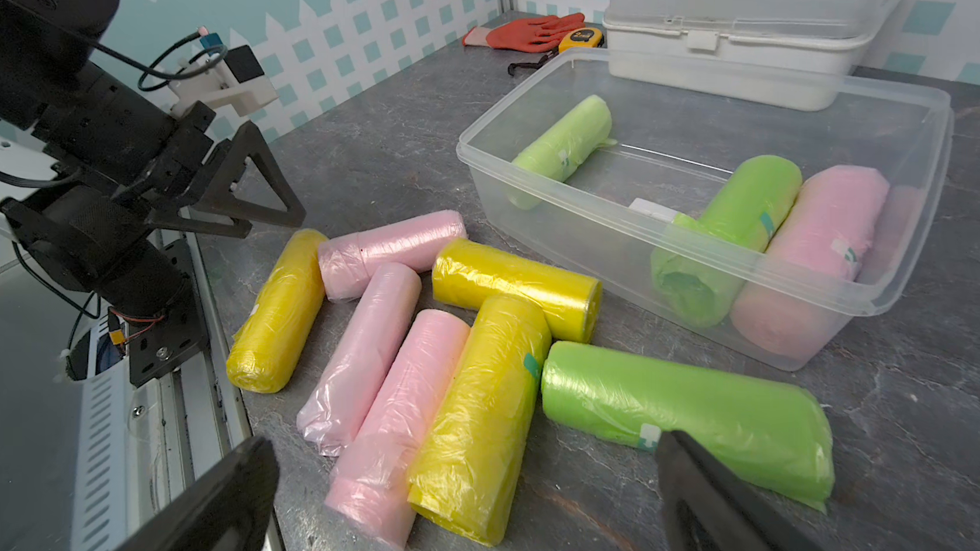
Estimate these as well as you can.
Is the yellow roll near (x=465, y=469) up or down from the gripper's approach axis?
down

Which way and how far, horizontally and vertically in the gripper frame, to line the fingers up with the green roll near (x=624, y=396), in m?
right 0.092 m, then down 0.088 m

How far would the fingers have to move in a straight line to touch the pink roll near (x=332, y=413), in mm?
around 191 mm

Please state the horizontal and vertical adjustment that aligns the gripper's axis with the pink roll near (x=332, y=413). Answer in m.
left 0.087 m, then down 0.120 m

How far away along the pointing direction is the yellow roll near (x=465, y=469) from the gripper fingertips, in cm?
around 7.5 cm

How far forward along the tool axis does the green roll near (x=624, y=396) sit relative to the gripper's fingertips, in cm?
around 10.5 cm

